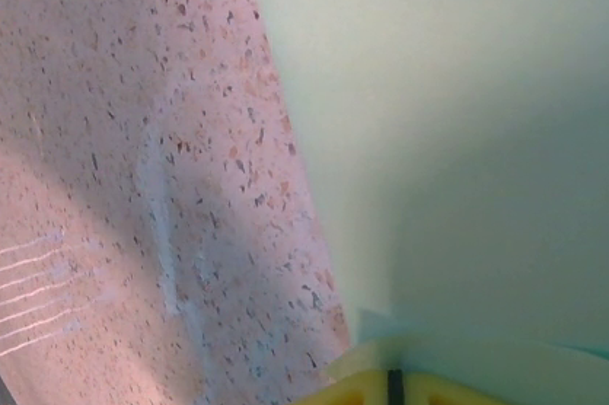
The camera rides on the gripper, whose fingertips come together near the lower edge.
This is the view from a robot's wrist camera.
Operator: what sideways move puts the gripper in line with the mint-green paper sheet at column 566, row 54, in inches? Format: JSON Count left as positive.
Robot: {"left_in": -0.7}
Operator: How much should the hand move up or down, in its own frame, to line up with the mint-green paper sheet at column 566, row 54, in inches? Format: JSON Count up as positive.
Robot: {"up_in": 2.3}
